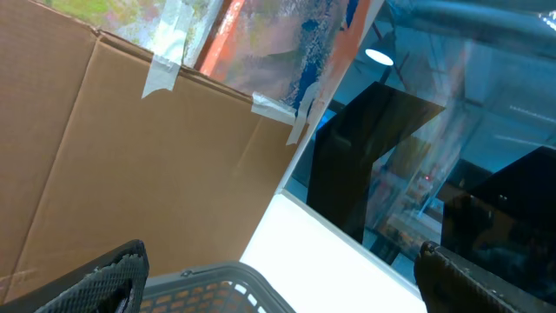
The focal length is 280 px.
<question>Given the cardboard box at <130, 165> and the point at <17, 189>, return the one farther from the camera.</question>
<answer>cardboard box at <130, 165></answer>
